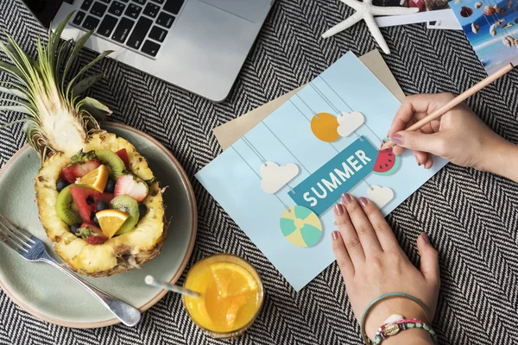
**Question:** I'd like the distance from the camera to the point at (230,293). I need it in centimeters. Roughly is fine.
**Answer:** 71cm.

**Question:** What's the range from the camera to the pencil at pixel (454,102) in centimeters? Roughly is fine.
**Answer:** 71cm.

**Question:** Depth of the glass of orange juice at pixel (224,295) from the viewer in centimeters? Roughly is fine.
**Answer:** 71cm.

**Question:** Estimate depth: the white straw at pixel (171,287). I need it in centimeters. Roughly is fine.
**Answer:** 68cm.

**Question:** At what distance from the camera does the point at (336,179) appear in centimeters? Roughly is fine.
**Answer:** 77cm.

